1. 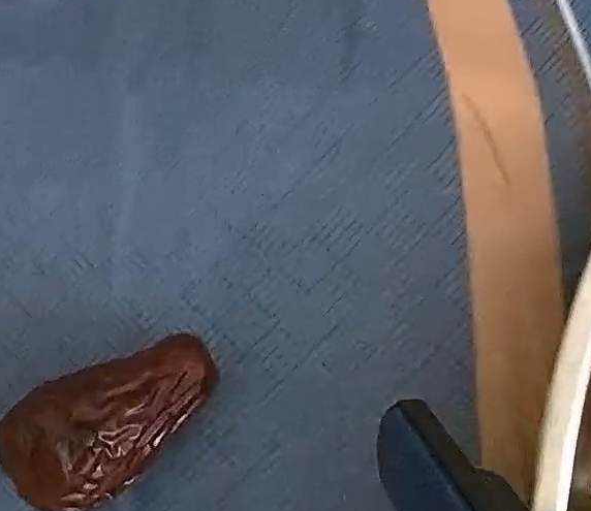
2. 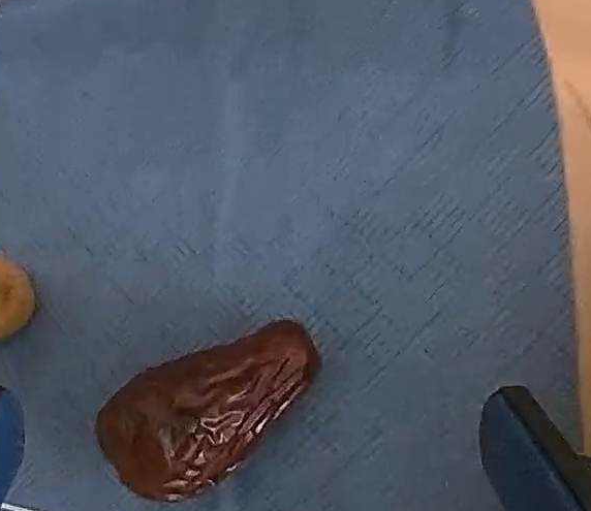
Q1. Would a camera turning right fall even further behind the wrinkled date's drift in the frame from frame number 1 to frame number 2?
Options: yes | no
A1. no

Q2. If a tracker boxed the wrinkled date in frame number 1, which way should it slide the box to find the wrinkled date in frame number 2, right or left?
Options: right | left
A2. right

